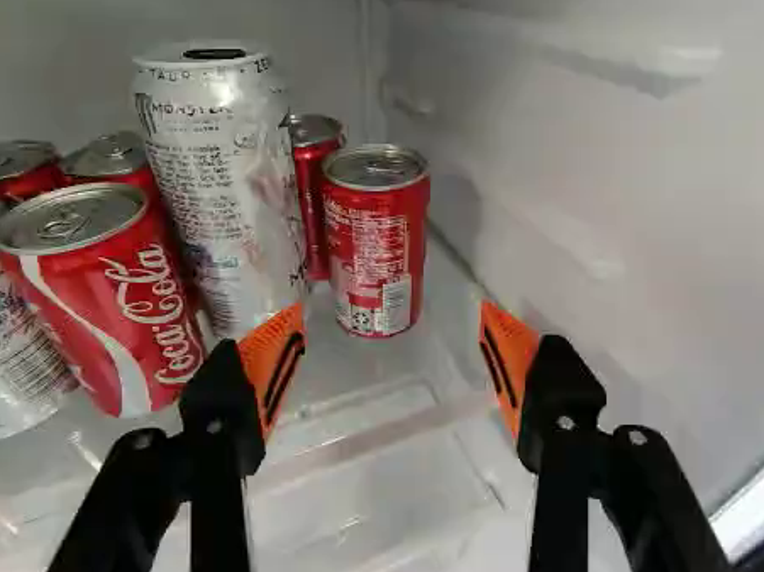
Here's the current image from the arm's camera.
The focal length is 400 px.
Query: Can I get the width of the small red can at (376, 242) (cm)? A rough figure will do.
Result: 5
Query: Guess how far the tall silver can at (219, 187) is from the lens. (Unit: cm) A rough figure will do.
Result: 18
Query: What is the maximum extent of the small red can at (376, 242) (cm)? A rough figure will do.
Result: 11
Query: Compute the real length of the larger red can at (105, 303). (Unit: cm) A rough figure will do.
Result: 11
